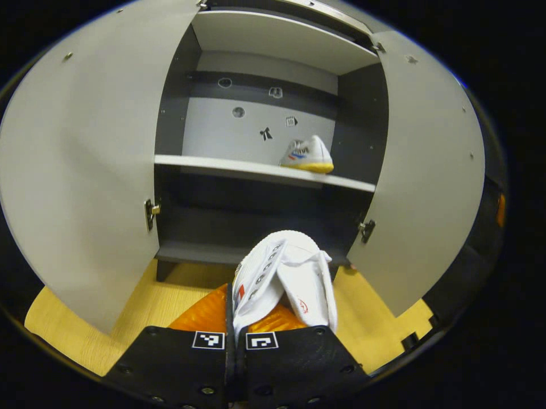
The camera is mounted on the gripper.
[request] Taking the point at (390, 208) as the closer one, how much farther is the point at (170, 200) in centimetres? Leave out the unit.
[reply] 10.0
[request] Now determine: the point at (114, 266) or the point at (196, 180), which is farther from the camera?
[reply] point at (196, 180)
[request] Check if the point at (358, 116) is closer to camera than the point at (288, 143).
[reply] Yes.
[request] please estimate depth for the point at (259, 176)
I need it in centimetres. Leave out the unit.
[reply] 54.8
